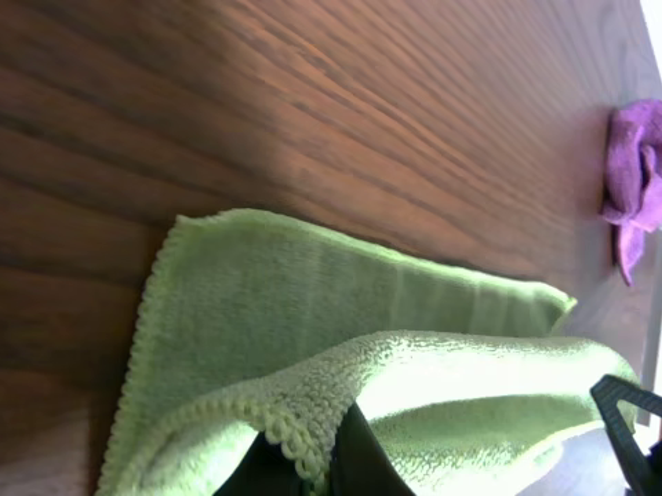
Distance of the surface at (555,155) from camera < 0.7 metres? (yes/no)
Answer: Yes.
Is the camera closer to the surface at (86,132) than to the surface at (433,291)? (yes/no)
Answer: Yes.
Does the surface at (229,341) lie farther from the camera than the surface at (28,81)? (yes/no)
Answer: Yes.
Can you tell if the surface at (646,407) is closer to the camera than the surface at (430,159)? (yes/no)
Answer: No.
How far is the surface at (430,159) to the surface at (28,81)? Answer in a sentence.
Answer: Measured in 3D, the distance from the surface at (430,159) to the surface at (28,81) is 0.152 metres.
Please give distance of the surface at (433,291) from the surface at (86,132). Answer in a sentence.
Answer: From the surface at (433,291) to the surface at (86,132) it is 0.144 metres.
